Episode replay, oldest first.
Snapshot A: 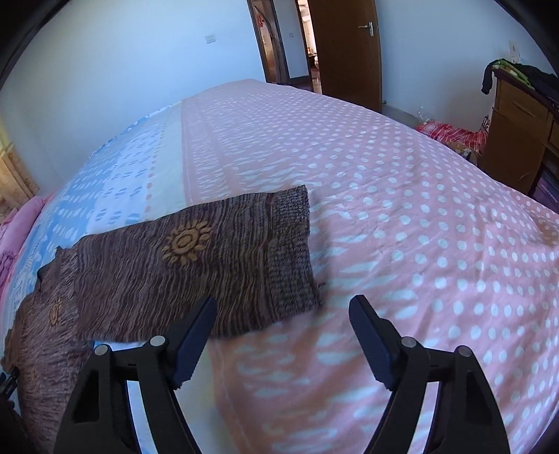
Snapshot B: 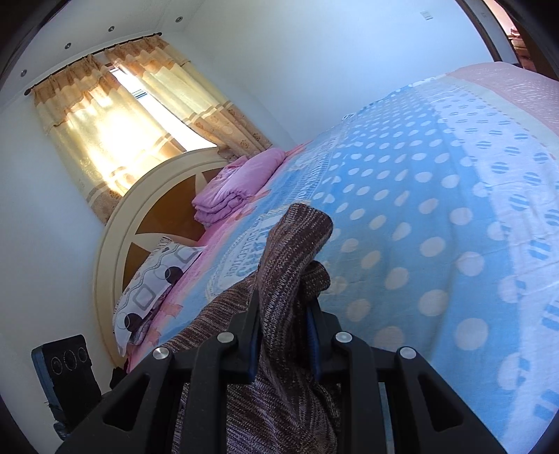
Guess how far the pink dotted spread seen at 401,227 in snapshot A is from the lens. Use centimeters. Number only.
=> 16.3
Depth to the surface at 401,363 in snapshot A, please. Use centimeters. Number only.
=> 6.1
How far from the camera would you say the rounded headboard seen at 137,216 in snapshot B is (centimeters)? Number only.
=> 103.4
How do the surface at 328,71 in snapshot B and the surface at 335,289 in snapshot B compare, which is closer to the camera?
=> surface at 335,289 in snapshot B
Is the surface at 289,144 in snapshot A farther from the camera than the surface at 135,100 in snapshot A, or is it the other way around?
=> surface at 135,100 in snapshot A
